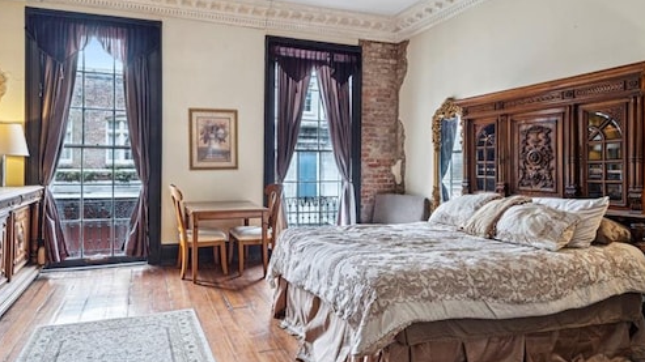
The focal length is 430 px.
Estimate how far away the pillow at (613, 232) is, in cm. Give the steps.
Endpoints: (594, 239), (632, 239)
Physical span ≈ 26.3 cm
Span in the image = 632 - 594 = 38 px
Depth = focal length * physical span / span in the image = 430 * 26.3 / 38 = 297.6 cm
